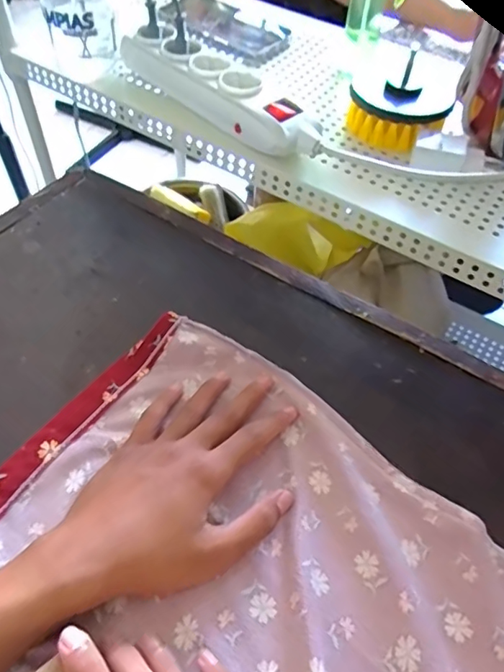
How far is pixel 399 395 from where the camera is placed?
43.5 centimetres

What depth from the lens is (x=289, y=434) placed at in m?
0.407

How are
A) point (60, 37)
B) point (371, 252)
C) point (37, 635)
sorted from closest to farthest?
point (37, 635), point (60, 37), point (371, 252)

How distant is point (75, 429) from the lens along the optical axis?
40.3 centimetres

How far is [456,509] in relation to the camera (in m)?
0.364

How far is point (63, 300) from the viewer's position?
491 millimetres

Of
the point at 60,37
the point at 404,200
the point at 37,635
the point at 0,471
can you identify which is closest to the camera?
the point at 37,635

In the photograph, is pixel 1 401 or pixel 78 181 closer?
pixel 1 401

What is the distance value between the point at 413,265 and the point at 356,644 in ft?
1.656

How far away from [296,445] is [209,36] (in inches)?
19.14

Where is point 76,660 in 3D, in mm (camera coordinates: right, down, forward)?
(-89, 165, 267)

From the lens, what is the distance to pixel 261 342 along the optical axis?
473 mm

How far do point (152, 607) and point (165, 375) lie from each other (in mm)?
172

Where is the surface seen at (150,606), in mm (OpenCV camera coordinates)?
(-64, 170, 332)

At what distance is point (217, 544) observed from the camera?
0.334m

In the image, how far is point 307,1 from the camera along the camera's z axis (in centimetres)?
92.4

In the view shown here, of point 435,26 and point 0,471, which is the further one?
point 435,26

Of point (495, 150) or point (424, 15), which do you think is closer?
point (495, 150)

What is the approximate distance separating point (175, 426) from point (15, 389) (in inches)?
5.45

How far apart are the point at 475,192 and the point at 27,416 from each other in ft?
1.386

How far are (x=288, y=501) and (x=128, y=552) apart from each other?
11.6 cm

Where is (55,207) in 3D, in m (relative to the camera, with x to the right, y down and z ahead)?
(-0.206, -0.135, 0.552)

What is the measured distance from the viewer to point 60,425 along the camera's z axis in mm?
403
